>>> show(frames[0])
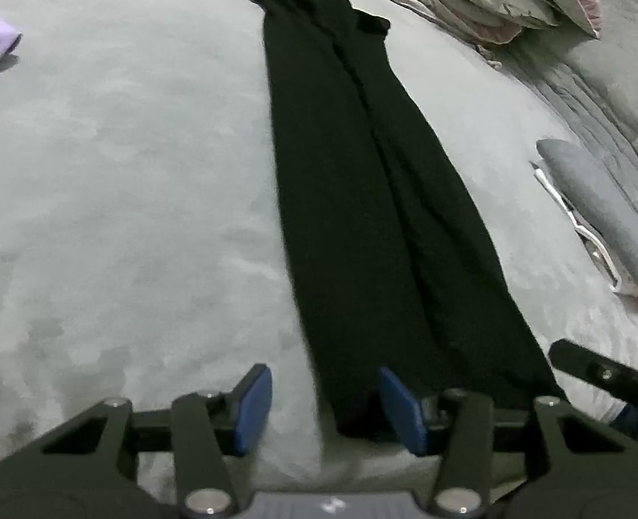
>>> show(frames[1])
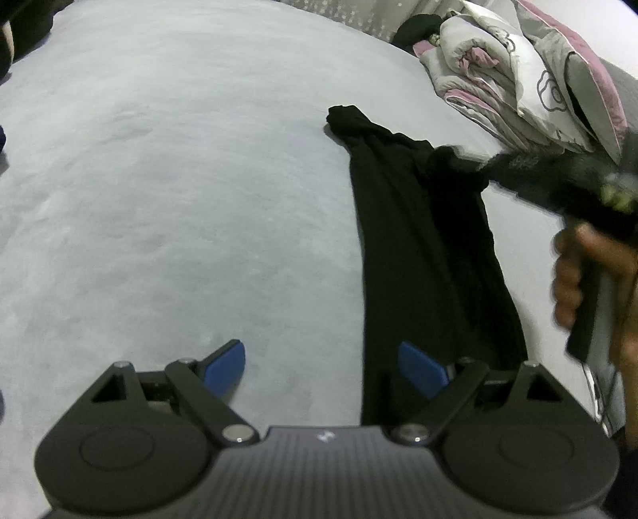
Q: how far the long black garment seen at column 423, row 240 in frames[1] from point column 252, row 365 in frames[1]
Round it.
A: The distance separating the long black garment seen at column 423, row 240 in frames[1] and point column 252, row 365 in frames[1] is roughly 7 inches.
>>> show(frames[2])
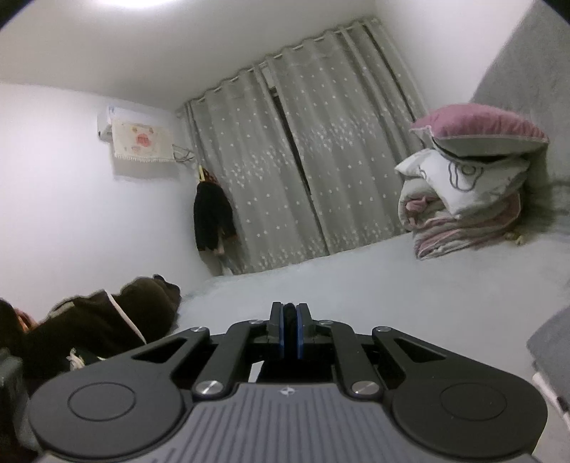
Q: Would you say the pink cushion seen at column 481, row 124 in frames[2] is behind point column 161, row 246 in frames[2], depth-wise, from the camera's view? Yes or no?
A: no
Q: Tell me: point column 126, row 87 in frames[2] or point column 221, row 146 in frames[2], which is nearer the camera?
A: In the comparison between point column 126, row 87 in frames[2] and point column 221, row 146 in frames[2], the closer to the camera is point column 126, row 87 in frames[2].
